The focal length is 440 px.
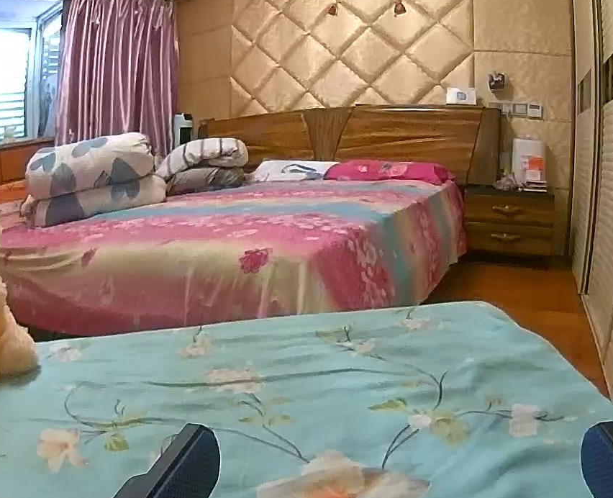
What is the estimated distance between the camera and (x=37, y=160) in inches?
64.54

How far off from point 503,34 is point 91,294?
250.9cm

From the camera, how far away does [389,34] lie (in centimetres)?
260.6

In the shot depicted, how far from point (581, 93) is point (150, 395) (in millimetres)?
2392

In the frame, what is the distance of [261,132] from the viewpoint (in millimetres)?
2990

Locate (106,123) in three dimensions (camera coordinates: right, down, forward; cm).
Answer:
(-138.1, -86.0, 275.5)

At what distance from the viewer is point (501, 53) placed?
2.33 meters

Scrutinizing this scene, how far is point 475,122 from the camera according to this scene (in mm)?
2363

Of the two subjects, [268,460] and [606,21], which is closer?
[268,460]

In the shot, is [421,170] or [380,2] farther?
[380,2]

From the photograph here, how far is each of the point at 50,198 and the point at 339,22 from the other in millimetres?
2066

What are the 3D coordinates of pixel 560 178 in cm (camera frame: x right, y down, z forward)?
(144.2, -44.5, 229.5)

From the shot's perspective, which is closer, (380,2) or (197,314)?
(197,314)

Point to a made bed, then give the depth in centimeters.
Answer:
(250,245), 94.3 centimeters

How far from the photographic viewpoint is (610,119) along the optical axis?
4.471ft

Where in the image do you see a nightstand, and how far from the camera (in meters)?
(509, 220), 2.208 meters

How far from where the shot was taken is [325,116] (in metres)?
2.78

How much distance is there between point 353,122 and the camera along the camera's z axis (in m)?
2.69

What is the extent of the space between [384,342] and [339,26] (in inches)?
108.33
